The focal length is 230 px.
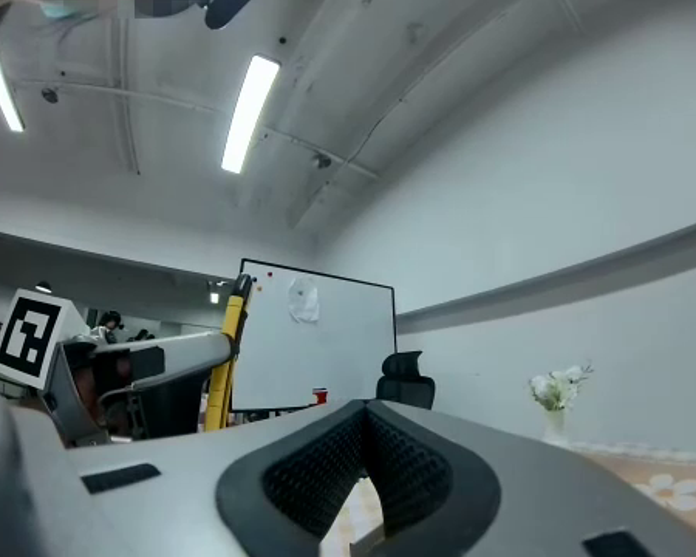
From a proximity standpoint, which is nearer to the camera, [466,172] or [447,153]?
[466,172]

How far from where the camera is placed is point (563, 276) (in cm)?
95.9

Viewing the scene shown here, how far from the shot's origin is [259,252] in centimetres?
327.7

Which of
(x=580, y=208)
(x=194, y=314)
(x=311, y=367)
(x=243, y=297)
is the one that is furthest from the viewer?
(x=194, y=314)

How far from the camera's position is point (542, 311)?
103.3cm

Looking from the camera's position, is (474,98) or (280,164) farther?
(280,164)

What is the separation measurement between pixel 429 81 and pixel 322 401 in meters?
2.48

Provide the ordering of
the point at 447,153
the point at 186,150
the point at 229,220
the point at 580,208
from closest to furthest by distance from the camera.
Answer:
the point at 580,208, the point at 447,153, the point at 186,150, the point at 229,220

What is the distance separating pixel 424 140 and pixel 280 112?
4.536 ft

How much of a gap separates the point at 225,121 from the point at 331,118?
116.2cm

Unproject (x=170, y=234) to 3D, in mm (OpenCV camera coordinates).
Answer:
(-2324, -592, 2695)

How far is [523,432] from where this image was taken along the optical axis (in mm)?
948

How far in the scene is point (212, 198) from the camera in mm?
3103

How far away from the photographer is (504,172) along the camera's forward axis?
1221 millimetres

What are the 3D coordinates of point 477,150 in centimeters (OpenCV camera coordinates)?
(90.9, -93.6, 142.5)

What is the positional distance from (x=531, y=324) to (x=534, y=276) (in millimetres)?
293

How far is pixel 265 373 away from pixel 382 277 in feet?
4.29

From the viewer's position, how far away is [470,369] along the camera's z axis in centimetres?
135.1

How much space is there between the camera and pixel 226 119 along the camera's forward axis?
6.958 ft

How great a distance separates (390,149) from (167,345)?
2.52 m

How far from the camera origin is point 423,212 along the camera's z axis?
182.7 centimetres

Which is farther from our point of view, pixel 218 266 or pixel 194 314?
pixel 194 314

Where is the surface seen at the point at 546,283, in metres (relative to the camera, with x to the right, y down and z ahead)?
(1.101, 0.019, 1.037)
